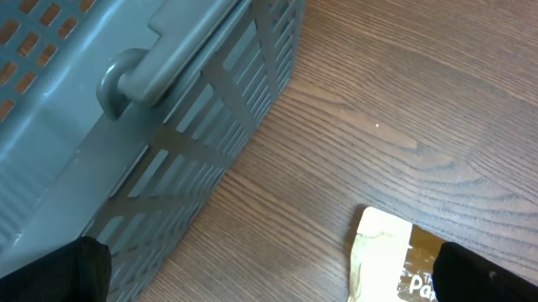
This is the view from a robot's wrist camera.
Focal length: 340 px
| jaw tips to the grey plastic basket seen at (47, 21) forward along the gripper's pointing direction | 29.3 centimetres |
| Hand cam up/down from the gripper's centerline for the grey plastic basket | up |
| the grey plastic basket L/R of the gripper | left |
